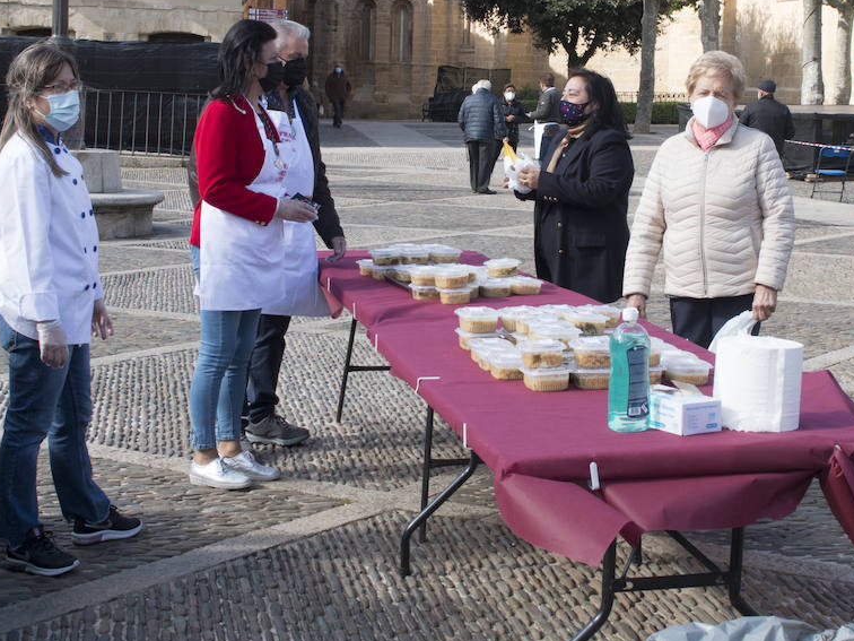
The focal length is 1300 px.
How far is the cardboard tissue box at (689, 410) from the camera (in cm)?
325.8
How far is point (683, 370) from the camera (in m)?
3.758
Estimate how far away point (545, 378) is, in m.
3.658
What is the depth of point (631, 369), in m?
3.295
